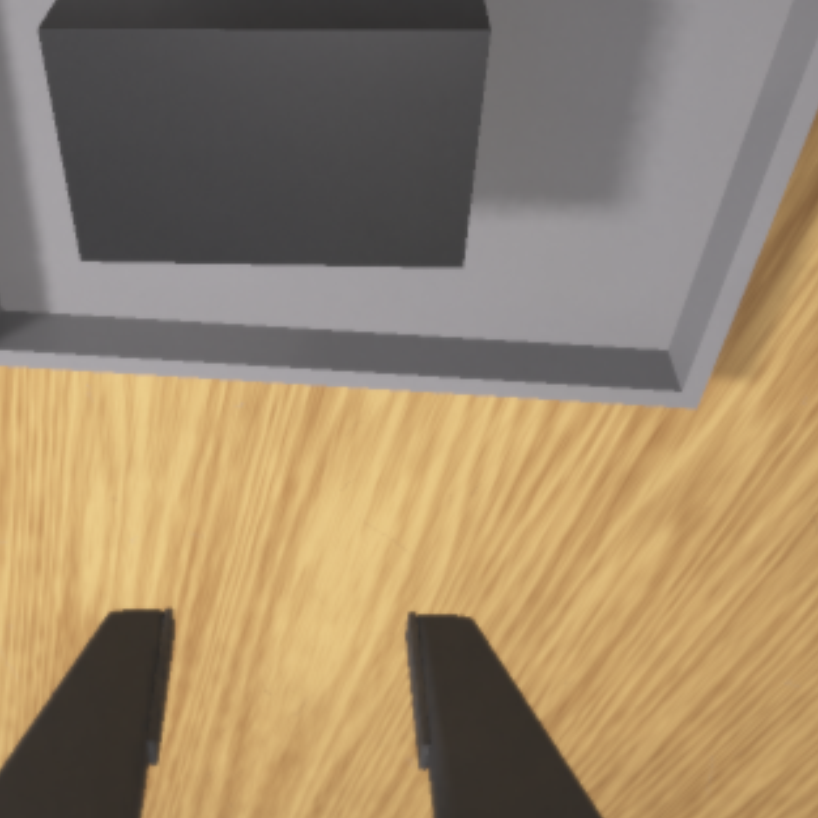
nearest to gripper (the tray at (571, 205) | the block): block
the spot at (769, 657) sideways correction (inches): 6 right
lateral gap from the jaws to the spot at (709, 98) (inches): 3 right
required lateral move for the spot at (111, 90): left
